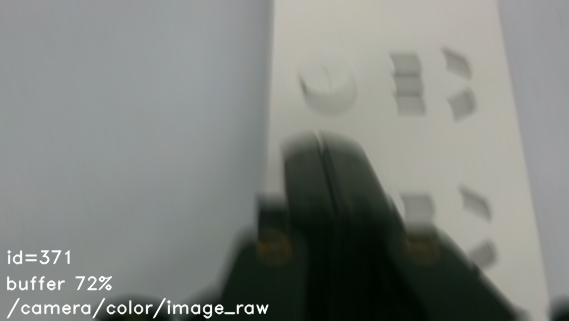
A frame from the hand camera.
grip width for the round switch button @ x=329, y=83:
0.015 meters
